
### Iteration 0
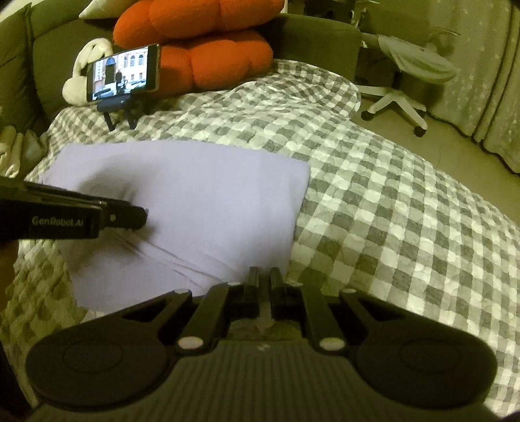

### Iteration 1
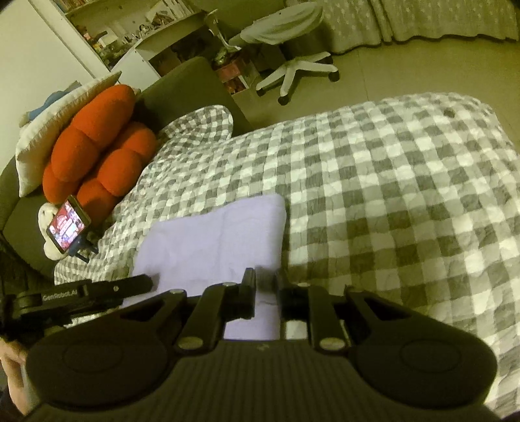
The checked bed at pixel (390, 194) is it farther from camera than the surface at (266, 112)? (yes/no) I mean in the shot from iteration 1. no
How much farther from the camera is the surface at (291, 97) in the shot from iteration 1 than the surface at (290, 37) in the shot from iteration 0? 790 mm
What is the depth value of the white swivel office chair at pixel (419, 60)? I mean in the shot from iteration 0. 751 mm
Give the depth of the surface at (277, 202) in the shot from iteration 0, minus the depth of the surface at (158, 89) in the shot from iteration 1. -336 mm
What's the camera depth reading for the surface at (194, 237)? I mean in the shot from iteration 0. 182 mm
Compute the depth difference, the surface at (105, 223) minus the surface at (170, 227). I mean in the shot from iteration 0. -51 mm
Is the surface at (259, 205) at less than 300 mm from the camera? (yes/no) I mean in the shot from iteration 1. yes
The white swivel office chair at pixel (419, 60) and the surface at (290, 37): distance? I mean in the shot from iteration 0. 779 mm
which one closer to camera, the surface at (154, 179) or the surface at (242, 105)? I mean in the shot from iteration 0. the surface at (154, 179)
